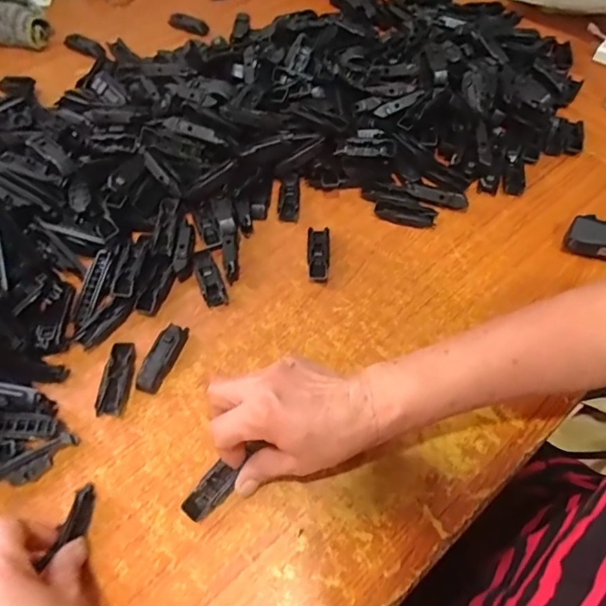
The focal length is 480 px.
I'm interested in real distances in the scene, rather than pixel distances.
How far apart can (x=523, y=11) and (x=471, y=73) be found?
28.6 centimetres

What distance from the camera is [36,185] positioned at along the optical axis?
0.500 m

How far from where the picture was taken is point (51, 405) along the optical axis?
417 millimetres

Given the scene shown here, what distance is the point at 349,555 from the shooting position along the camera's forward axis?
35.8cm

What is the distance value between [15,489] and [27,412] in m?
0.058

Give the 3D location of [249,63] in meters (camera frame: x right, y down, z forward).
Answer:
(-0.062, -0.285, 0.581)

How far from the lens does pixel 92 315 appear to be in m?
0.466

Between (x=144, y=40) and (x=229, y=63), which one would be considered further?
(x=144, y=40)

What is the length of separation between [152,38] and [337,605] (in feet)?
2.469

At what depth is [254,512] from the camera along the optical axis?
37.7 cm

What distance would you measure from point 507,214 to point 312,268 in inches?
9.00

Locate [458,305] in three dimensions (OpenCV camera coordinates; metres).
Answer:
(0.153, 0.003, 0.468)

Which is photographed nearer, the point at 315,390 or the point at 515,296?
the point at 315,390

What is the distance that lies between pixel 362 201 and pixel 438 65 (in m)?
0.205

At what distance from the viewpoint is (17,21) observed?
682mm

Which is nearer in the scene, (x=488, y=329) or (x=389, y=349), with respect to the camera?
(x=488, y=329)

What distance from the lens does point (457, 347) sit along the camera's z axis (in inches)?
13.36

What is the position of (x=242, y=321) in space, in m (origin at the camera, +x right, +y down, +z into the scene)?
(-0.057, 0.018, 0.468)

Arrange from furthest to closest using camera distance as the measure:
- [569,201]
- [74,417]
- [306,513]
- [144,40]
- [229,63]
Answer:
[144,40] → [229,63] → [569,201] → [74,417] → [306,513]

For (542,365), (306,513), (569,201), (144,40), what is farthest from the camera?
(144,40)

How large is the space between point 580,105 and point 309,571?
62.5 cm

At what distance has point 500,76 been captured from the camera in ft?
1.910

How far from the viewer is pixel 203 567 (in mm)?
359
